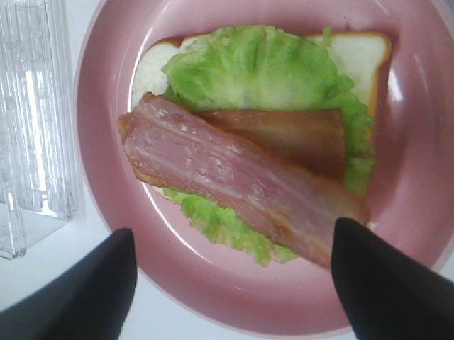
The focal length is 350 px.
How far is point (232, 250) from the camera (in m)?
0.22
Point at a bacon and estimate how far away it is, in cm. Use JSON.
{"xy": [177, 151], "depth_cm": 18.0}
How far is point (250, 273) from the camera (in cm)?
21.4
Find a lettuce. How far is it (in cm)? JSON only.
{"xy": [259, 66], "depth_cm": 16.3}
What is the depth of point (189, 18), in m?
0.19
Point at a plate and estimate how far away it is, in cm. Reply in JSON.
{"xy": [289, 299], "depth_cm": 19.9}
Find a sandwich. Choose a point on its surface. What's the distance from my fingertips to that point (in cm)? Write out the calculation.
Where the fingertips would meet: pixel (227, 249), depth ≈ 12.0 cm
Sandwich: pixel (221, 95), depth ≈ 17.4 cm
Ahead = object depth − fingertip depth = 17.4 − 12.0 = 5.4 cm
Right of the fingertips ≈ -0.3 cm
Down from the fingertips ≈ -6.1 cm
Distance = √(ahead² + right² + down²) = √(5.4² + (-0.3)² + (-6.1)²) = 8.2 cm
